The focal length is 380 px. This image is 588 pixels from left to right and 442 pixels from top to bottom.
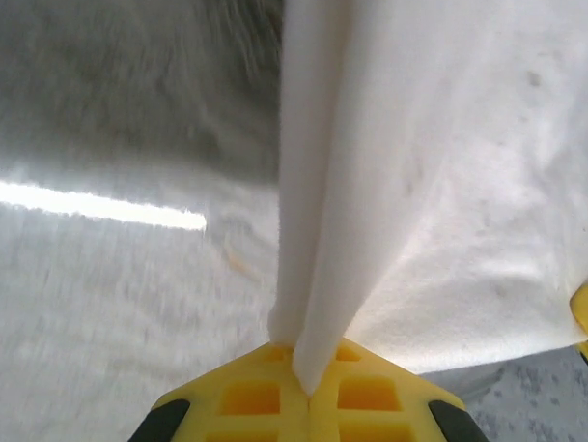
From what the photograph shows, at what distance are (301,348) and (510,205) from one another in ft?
0.477

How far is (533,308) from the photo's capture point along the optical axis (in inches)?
7.22

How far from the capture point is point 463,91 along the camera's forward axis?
0.141m

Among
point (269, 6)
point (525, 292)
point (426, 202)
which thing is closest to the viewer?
point (269, 6)

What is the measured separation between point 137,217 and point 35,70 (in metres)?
0.046

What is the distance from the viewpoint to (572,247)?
0.636 ft

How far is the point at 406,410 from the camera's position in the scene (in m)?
0.060

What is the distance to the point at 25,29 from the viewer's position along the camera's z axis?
77 millimetres

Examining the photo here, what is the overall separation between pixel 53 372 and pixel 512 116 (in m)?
0.201

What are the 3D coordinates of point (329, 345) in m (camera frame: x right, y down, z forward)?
(0.008, 0.027, 0.082)

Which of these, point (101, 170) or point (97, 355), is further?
point (97, 355)

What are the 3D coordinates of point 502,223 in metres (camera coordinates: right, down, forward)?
(0.101, 0.001, 0.181)

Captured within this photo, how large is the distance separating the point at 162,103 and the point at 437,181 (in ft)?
0.365

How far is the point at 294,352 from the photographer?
7.9 centimetres

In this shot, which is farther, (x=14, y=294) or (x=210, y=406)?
(x=14, y=294)

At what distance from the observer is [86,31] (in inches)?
3.25

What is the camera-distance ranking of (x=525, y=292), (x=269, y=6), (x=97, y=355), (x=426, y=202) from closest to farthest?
1. (x=269, y=6)
2. (x=97, y=355)
3. (x=426, y=202)
4. (x=525, y=292)

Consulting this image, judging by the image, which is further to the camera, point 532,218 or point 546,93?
point 532,218

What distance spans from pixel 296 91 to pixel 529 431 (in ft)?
2.480

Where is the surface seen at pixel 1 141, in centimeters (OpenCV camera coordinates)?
(-6.6, -1.8, 8.6)

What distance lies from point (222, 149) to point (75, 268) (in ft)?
0.183

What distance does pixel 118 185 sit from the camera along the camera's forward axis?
106 mm

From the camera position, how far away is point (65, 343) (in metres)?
0.125
